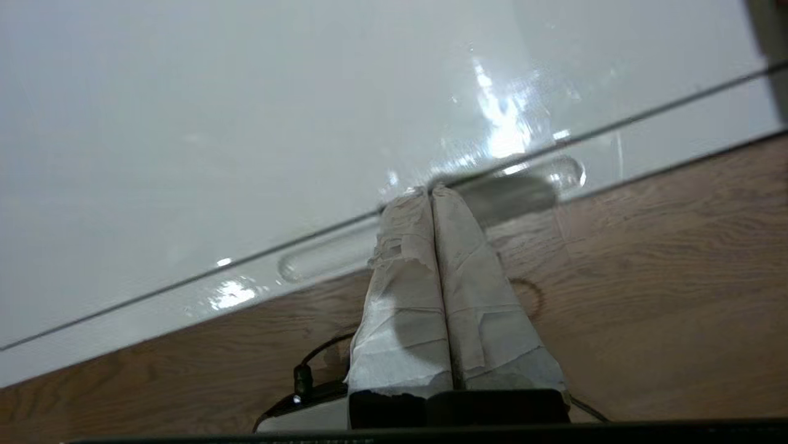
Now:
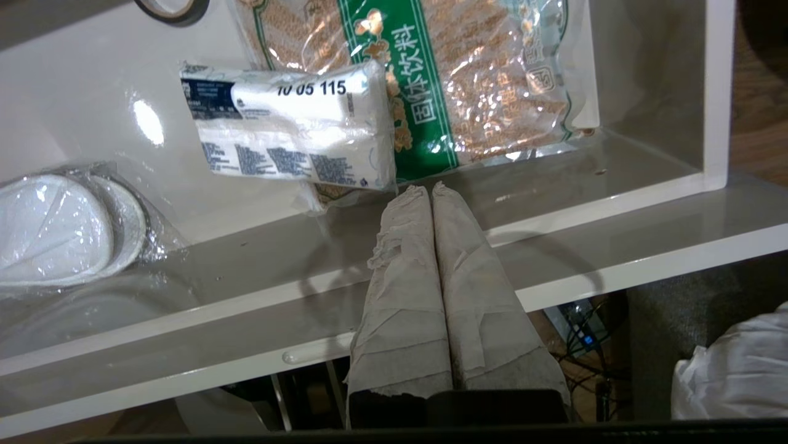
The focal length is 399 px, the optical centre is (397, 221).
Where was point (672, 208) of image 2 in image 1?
out of view
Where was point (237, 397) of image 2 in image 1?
out of view
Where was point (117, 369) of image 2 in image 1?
out of view
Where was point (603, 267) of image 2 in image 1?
out of view
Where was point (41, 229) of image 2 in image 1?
out of view
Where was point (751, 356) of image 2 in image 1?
out of view
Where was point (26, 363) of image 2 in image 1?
out of view
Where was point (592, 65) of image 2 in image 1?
out of view
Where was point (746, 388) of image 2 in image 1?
out of view
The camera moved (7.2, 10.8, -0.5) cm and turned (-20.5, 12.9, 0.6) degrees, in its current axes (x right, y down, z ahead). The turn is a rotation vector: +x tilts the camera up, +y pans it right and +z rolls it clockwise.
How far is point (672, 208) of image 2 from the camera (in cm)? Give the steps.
Match in image 1: out of view, so can't triangulate
Depth by eye ≈ 25.4 cm
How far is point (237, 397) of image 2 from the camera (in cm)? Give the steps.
Match in image 1: out of view, so can't triangulate
Depth by eye ≈ 68.5 cm
